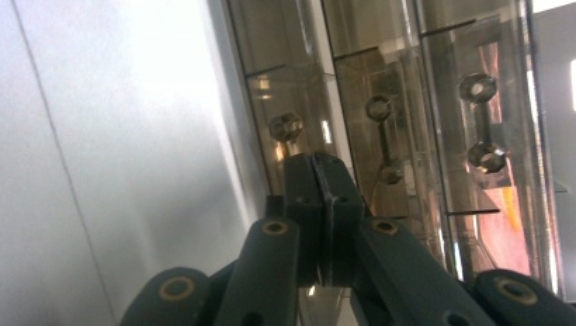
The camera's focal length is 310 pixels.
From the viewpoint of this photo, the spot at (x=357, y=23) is 0.103 m away.
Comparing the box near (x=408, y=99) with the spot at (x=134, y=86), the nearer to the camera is the spot at (x=134, y=86).
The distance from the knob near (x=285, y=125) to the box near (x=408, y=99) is 0.050 m.
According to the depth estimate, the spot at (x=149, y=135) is 0.079 m from the camera.
